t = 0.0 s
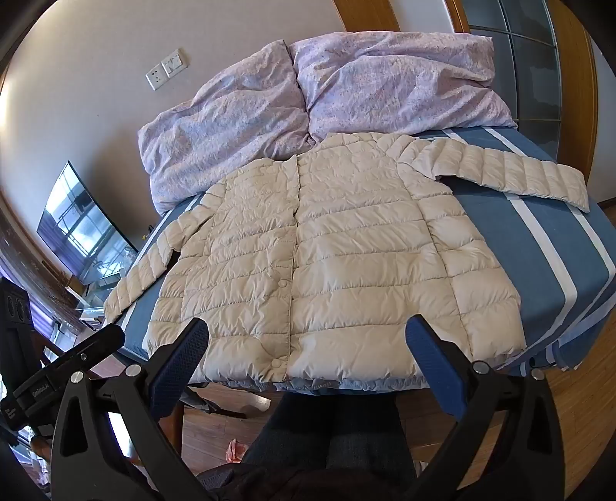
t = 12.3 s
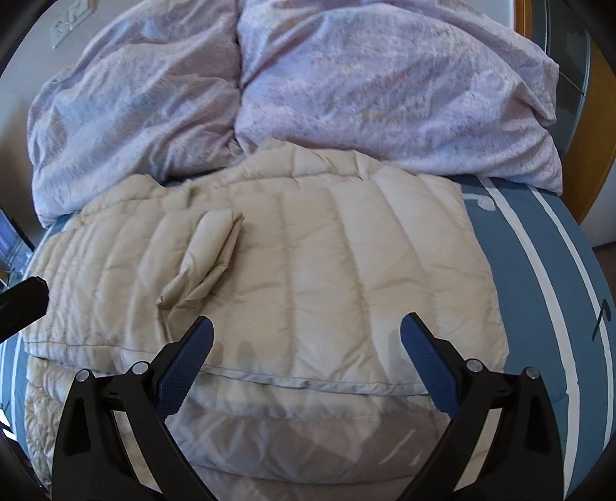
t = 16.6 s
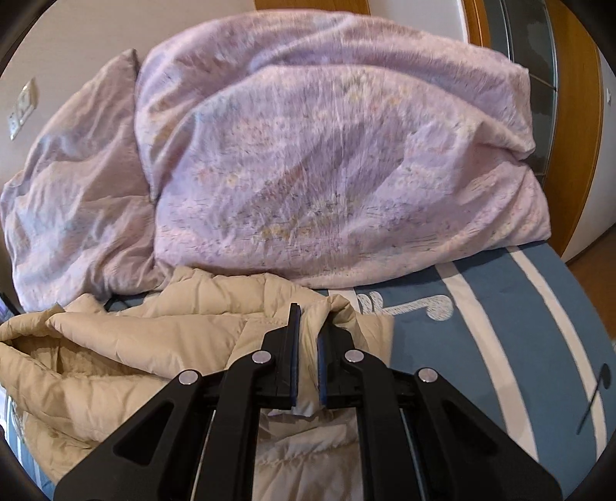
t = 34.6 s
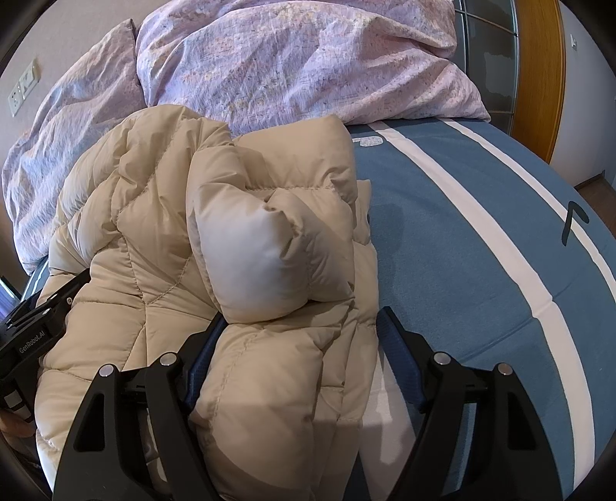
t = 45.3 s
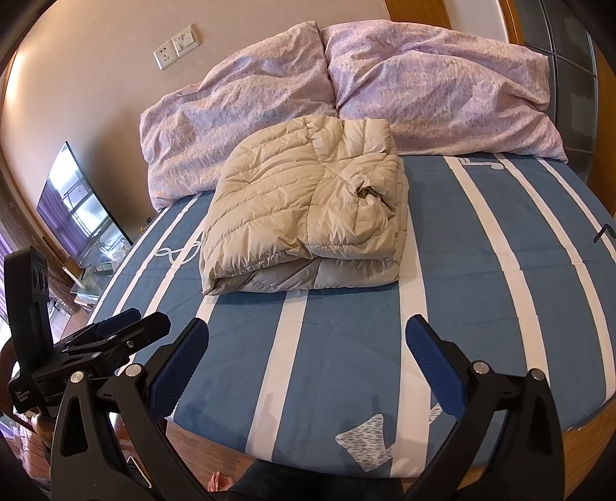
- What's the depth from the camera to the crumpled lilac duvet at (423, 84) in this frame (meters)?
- 0.334 metres
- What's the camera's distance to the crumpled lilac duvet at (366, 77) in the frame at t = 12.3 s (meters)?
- 0.208 metres
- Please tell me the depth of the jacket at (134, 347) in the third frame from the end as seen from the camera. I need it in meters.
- 0.133 metres
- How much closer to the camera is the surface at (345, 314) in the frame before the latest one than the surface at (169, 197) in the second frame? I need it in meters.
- 0.154 metres
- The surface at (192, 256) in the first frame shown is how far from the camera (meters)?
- 0.419 metres
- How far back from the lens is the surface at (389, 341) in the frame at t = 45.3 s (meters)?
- 0.195 metres
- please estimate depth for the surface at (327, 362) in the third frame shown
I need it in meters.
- 0.076 metres
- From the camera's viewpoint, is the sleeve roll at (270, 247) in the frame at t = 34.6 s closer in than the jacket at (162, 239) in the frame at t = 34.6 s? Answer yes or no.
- Yes
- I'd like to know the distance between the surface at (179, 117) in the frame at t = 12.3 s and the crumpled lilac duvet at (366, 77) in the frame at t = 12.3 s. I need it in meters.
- 0.253 metres
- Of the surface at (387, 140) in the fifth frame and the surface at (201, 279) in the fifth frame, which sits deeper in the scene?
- The surface at (201, 279) in the fifth frame
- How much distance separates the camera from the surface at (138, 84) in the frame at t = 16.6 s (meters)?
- 0.193 metres
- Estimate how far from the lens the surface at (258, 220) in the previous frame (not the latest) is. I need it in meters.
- 0.066 metres
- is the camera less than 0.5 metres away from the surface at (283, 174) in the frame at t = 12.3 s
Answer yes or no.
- Yes
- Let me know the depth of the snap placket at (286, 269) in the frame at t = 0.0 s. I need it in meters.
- 0.301 metres
